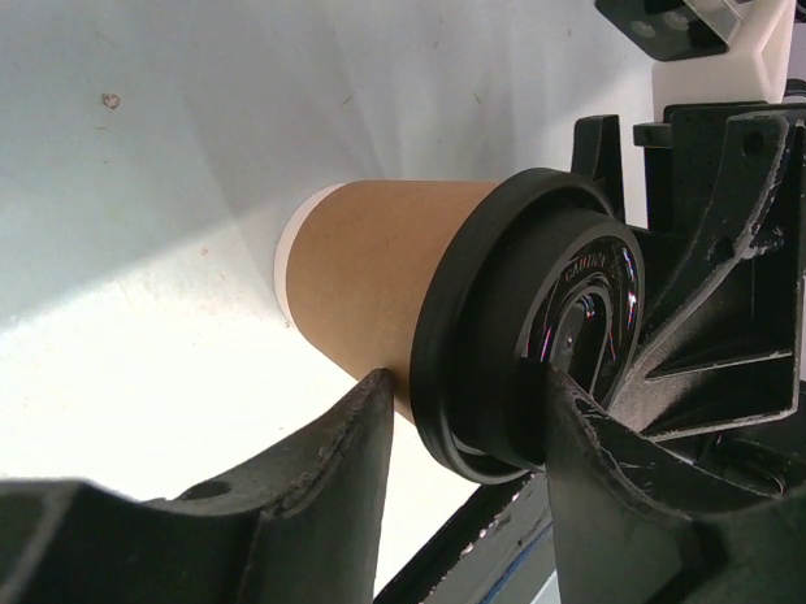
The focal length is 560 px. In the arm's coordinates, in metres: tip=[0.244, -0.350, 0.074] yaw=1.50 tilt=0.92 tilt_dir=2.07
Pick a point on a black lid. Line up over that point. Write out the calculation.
Black lid: pixel (502, 351)
Where the gripper would land: (308, 304)
Offset right in the image ≈ -0.009 m (as if seen from straight overhead; perspective puts the point's pixel right of the landing spot)
Offset up in the image ≈ 0.020 m (as if seen from straight overhead; perspective puts the point's pixel below the landing spot)
Image right, in the arm's axes = (cos(yaw), sin(yaw)) = (cos(1.50), sin(1.50)) = (0.071, 0.997)
Image up, in the arm's axes = (-sin(yaw), cos(yaw)) = (-0.997, 0.071)
Move = offset right · image right + offset up · image up = -0.009 · (0.071, 0.997) + 0.020 · (-0.997, 0.071) = (-0.021, -0.008) m
New position = tip + move = (0.244, -0.350) + (-0.021, -0.008) = (0.223, -0.358) m
Length of the move = √((-0.021)² + (-0.008)²) = 0.022 m
Already lined up (within 0.02 m)? 0.022 ≥ 0.02, so no
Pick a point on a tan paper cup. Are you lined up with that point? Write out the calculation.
Tan paper cup: pixel (372, 279)
Where the gripper would land: (308, 304)
Offset right in the image ≈ -0.013 m (as if seen from straight overhead; perspective puts the point's pixel right of the landing spot)
Offset up in the image ≈ 0.027 m
Image right, in the arm's axes = (cos(yaw), sin(yaw)) = (cos(1.50), sin(1.50)) = (0.071, 0.997)
Image up, in the arm's axes = (-sin(yaw), cos(yaw)) = (-0.997, 0.071)
Move = offset right · image right + offset up · image up = -0.013 · (0.071, 0.997) + 0.027 · (-0.997, 0.071) = (-0.028, -0.011) m
New position = tip + move = (0.244, -0.350) + (-0.028, -0.011) = (0.216, -0.361) m
Length of the move = √((-0.028)² + (-0.011)²) = 0.030 m
Lined up (within 0.02 m)? 0.030 ≥ 0.02, so no
